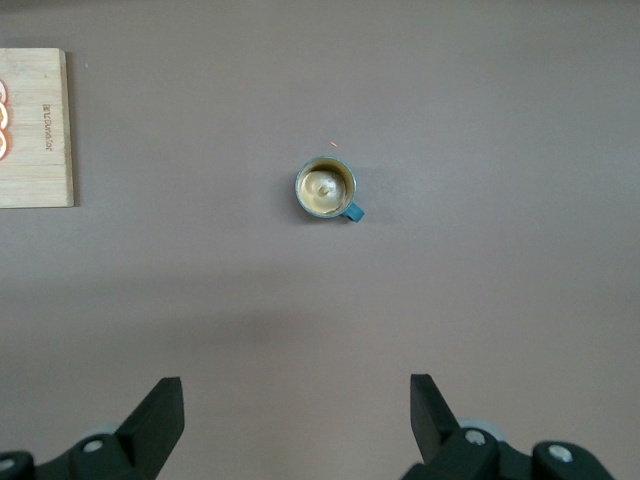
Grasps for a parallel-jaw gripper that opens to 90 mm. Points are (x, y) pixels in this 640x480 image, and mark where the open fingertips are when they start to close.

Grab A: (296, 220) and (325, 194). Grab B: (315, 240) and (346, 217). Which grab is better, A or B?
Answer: A

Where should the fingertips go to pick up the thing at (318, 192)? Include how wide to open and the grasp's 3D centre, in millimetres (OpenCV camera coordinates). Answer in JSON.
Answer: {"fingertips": [[308, 158], [357, 192]], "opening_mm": 90, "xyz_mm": [16, -100, 585]}

